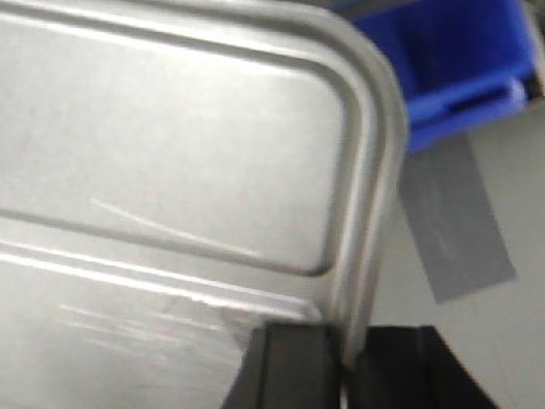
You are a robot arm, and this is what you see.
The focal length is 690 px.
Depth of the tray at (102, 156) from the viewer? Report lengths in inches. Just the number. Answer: 5.2
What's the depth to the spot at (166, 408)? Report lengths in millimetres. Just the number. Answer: 140
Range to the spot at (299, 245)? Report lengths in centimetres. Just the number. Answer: 12.6
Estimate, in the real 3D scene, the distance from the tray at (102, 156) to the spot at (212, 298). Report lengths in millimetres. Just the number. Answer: 33
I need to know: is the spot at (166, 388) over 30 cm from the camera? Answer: no
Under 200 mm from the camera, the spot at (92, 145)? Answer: yes
